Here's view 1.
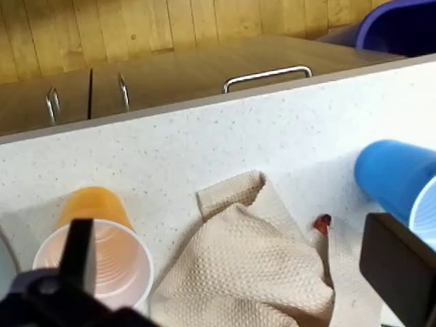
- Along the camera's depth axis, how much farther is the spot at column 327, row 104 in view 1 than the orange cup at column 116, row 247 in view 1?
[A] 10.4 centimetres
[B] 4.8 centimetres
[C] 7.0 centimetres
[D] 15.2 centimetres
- C
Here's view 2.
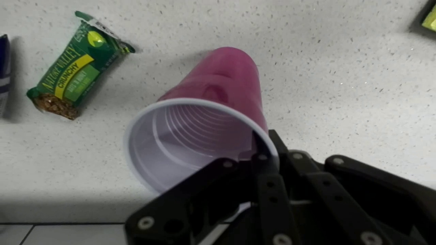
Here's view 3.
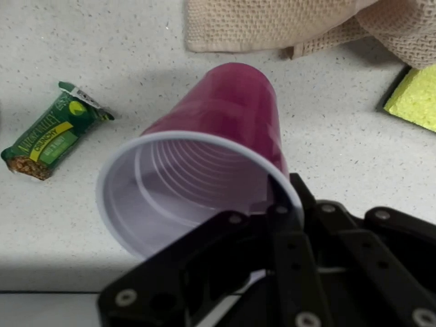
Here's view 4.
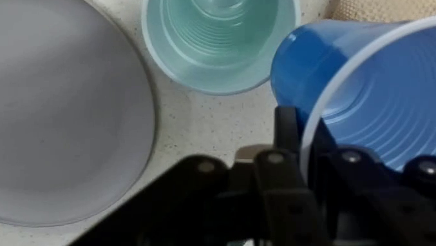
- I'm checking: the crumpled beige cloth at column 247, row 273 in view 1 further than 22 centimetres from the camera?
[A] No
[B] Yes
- B
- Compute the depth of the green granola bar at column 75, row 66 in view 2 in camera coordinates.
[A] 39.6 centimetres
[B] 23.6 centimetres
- B
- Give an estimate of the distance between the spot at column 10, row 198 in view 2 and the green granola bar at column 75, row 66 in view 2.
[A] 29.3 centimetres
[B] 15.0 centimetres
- A
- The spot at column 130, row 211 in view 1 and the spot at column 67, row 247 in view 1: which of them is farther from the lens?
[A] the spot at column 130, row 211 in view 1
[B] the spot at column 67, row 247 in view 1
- A
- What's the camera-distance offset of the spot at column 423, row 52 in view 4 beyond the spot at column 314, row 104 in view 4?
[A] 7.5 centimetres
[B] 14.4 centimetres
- A
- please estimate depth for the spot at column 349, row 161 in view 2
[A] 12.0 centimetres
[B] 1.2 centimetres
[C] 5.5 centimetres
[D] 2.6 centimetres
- A
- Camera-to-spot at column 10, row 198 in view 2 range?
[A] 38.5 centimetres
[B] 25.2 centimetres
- A
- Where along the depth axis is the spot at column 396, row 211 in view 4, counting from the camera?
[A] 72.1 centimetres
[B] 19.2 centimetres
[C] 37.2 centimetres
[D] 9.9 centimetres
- D
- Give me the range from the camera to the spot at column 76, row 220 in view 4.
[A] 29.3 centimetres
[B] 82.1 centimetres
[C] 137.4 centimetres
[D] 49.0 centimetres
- D
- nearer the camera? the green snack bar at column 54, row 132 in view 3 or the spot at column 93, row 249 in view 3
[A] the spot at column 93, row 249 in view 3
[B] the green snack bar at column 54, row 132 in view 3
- B
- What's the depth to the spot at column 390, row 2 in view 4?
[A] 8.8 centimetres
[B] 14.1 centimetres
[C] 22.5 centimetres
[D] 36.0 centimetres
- D
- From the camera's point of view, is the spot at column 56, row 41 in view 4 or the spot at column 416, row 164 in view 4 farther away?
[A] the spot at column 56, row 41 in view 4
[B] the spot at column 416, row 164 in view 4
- A
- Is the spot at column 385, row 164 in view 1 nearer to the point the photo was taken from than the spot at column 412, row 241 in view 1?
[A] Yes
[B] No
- B
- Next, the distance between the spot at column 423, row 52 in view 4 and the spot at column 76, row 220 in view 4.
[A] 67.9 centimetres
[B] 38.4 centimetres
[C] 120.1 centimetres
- B
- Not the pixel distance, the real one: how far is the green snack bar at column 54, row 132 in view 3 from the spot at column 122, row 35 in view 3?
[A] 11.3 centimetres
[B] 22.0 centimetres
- A
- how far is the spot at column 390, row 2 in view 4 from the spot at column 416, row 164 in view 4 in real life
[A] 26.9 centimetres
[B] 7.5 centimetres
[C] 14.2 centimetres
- A
